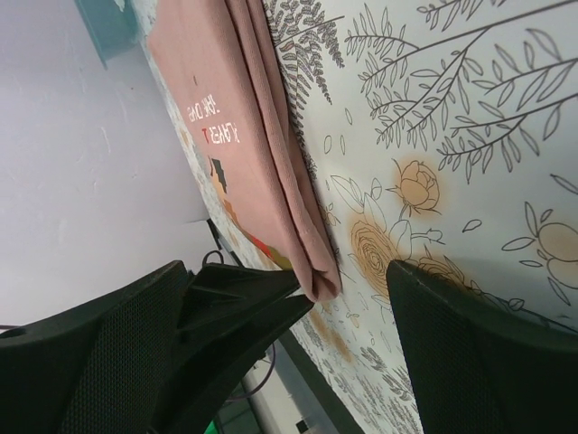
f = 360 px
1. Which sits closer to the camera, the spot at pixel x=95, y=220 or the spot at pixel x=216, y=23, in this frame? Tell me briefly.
The spot at pixel x=216, y=23, it seems.
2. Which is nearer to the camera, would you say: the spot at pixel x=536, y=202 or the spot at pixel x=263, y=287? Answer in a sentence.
That's the spot at pixel x=536, y=202.
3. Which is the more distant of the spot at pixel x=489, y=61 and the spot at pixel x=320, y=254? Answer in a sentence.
My answer is the spot at pixel x=320, y=254.
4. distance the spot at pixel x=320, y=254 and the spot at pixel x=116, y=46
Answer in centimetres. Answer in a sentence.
I get 61.2 cm.
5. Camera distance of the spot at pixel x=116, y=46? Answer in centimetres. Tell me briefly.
Depth: 60.9 cm.
